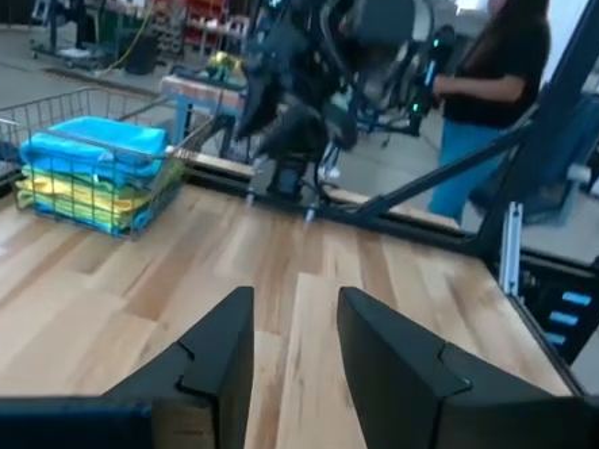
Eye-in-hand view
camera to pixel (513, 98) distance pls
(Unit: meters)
1.912
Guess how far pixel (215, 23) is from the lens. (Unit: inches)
178.2
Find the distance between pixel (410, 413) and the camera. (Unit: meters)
0.069
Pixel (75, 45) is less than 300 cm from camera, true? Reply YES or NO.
NO
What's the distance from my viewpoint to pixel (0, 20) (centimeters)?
423.4
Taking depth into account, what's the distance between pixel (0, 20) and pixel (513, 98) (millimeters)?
4837
